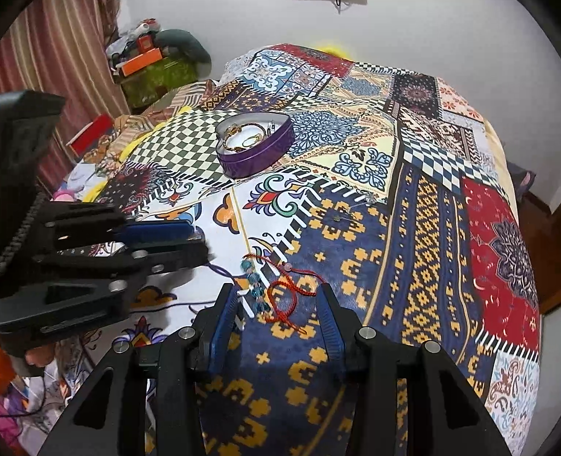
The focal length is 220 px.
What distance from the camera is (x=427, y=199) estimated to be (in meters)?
0.186

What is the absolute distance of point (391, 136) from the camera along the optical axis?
225 mm

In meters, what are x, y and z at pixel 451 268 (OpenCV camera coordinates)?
(0.135, 0.030, 0.137)

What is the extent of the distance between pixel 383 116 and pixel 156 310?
0.356m

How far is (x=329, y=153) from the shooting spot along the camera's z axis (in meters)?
0.210

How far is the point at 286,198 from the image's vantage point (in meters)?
0.172

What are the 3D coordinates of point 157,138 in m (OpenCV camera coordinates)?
(-0.212, -0.157, 0.328)

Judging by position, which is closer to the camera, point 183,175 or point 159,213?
point 159,213

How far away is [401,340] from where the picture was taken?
3.83 inches

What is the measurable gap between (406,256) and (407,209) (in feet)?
0.183

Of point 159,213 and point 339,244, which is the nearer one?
point 339,244

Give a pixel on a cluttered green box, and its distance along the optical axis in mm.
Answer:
(152, 74), 1043 mm

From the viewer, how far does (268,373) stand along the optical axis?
3.41 inches

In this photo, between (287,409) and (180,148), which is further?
(180,148)

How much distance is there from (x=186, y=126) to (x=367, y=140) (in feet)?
0.936

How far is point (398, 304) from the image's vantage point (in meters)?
0.116

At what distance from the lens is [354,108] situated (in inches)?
12.47

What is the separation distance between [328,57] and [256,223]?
71.6cm
